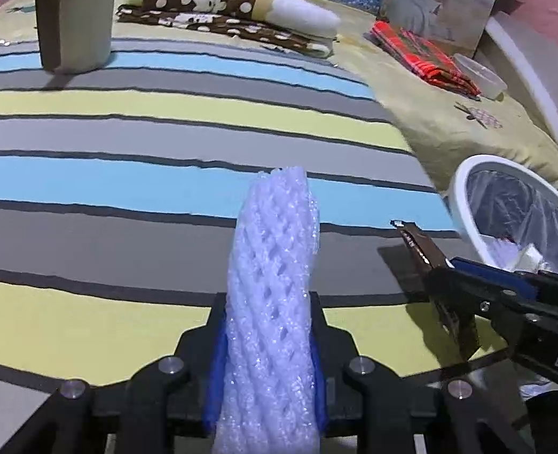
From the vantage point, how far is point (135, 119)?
23.8 cm

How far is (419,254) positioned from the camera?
176 millimetres

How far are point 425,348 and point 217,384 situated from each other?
0.136 m

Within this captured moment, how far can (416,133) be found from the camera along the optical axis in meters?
0.586

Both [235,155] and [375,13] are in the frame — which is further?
[375,13]

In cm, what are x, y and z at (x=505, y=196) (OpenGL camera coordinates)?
(29.5, 3.7, -35.4)

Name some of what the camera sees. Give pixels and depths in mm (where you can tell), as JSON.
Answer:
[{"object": "striped cloth", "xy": [56, 181], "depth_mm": 178}, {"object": "spotted brown fabric roll", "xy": [227, 5], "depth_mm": 599}, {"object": "small plastic tub", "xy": [481, 79], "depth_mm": 897}, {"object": "white foam net sleeve", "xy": [273, 309]}]

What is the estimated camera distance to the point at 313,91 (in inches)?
13.48

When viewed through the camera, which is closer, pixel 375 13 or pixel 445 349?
pixel 445 349

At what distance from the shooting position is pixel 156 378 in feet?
0.235

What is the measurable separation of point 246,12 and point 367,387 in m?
0.745

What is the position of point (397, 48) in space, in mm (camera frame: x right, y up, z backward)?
(350, 513, -812)

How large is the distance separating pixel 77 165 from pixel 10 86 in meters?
0.181

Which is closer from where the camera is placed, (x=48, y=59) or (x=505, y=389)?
(x=505, y=389)

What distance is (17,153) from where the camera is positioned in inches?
7.17

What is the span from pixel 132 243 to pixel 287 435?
132 mm

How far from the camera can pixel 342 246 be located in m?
0.202

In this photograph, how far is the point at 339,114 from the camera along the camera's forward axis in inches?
12.66
